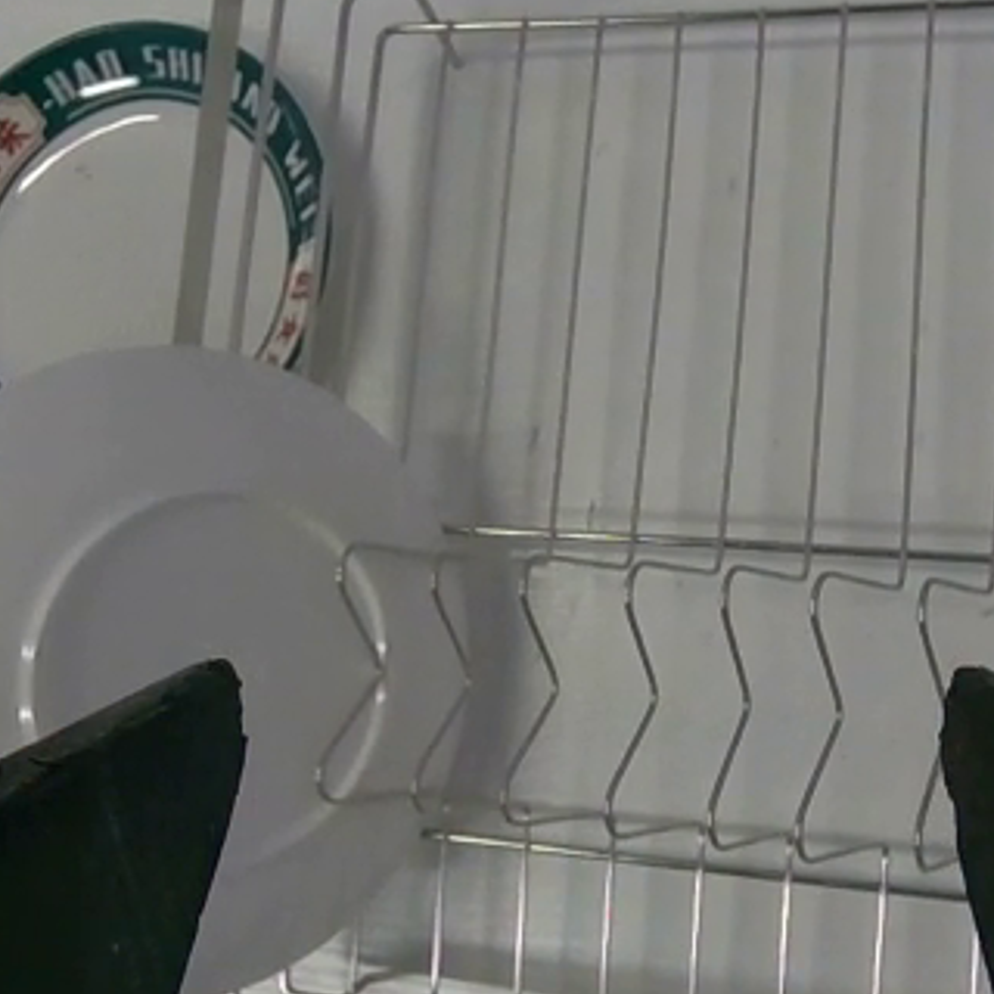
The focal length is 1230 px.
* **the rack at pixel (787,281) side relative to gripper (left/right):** Right
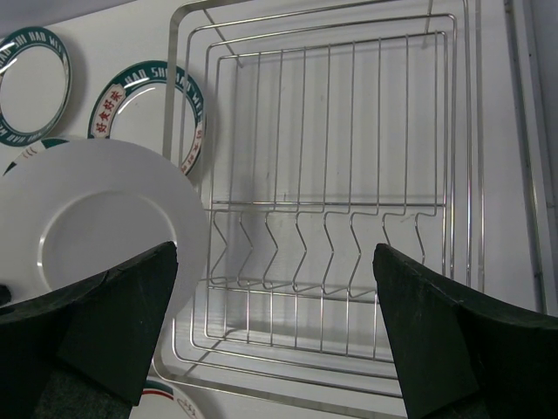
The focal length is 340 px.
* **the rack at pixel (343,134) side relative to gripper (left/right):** Right
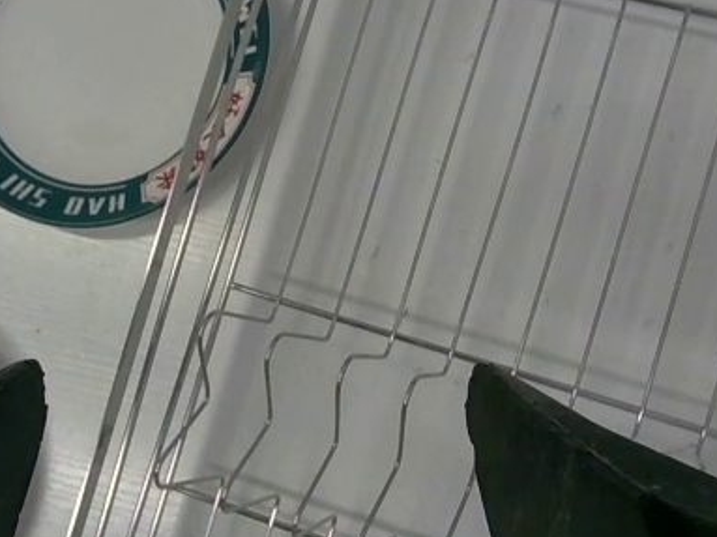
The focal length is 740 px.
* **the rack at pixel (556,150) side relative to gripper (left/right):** Right
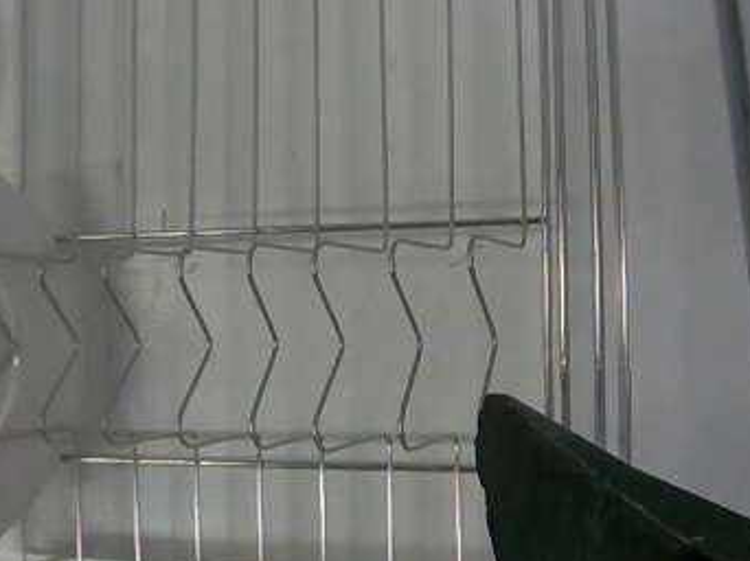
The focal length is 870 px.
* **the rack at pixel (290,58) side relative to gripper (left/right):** Right
